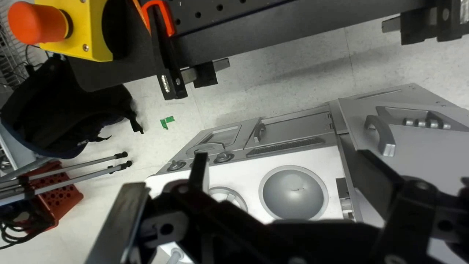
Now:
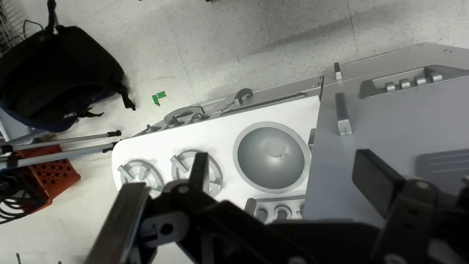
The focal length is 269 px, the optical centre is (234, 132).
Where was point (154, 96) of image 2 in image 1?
[162, 120]
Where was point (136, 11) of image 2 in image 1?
hidden
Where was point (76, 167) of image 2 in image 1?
[78, 186]
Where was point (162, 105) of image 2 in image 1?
[170, 129]
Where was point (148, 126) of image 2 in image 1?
[173, 160]
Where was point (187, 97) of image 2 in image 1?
[195, 122]
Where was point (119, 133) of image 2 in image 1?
[125, 154]
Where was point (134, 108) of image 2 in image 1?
[142, 131]
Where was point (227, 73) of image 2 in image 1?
[235, 101]
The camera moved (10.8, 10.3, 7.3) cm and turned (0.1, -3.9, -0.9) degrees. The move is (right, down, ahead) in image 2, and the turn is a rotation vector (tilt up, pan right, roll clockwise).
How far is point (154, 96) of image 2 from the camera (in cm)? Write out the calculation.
Match in image 1: (162, 120)
Lens distortion: small
Corrected for the turn = (162, 120) rotated by (-0.1, 3.9, 0.9) degrees = (181, 120)
Shift in x = 181 - 154 = 27 px
Pixels from centre = 181 - 234 = -53 px
Depth = (focal length × move right - pixels from centre × move ahead) / shift = (269 × 10.8 - (-53) × 7.3) / 27 = (2905.2 - (-386.9)) / 27 = 3292.1 / 27 = 121.9 cm
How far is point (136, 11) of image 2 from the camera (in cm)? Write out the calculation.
Match in image 1: hidden, so can't triangulate
Depth by eye ≈ 109.6 cm
